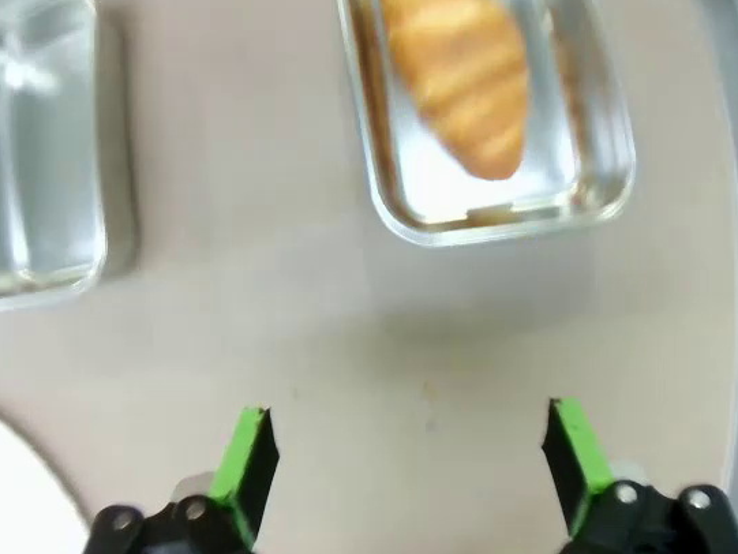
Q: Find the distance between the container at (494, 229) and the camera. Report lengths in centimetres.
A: 22.1 cm.
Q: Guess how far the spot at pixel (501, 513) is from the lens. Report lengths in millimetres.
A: 289 mm.
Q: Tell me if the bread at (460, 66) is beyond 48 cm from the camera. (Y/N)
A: N.
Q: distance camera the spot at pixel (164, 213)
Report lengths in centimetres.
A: 27.7 cm.
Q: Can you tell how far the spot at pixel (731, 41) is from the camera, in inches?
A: 39.7 in.
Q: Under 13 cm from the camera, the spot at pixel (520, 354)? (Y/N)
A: N.
